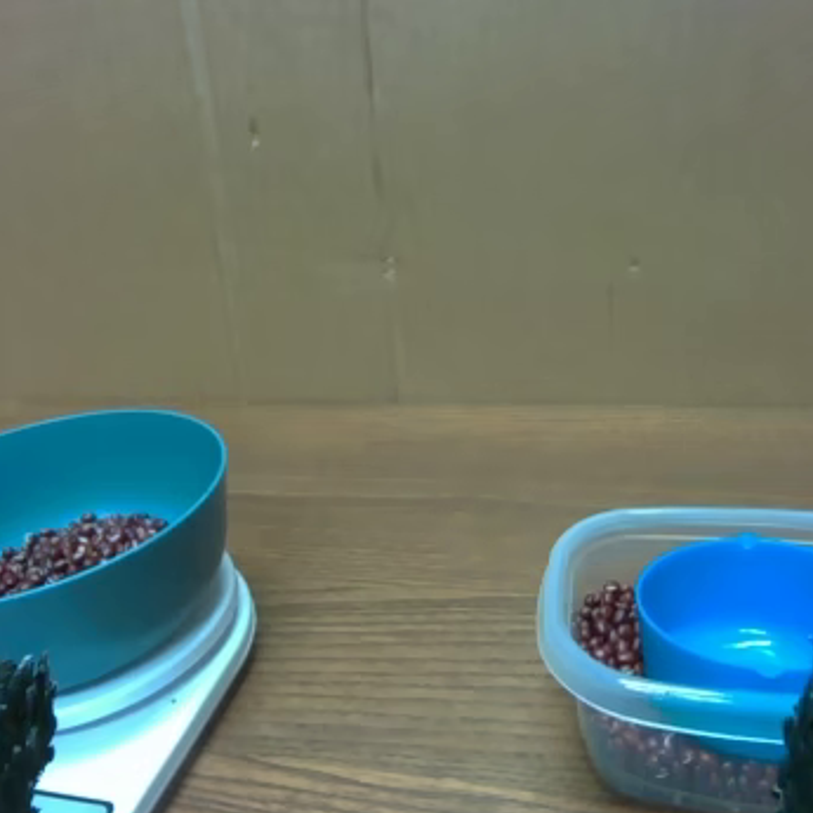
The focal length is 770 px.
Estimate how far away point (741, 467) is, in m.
0.513
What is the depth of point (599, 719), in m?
0.274
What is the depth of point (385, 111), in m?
0.563
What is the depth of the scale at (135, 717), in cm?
31.9
